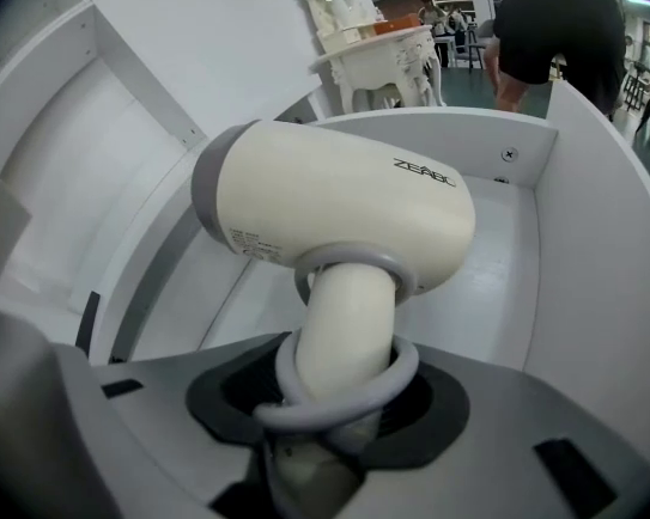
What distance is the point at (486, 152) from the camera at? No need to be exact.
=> 106 mm
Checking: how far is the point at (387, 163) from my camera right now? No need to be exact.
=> 77 mm
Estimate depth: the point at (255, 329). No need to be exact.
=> 171 mm
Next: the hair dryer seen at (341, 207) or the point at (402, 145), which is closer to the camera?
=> the hair dryer seen at (341, 207)
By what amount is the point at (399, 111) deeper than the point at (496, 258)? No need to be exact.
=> 26 mm
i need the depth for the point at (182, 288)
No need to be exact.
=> 170 mm
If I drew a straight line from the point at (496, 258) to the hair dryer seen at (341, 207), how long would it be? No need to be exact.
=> 117 mm
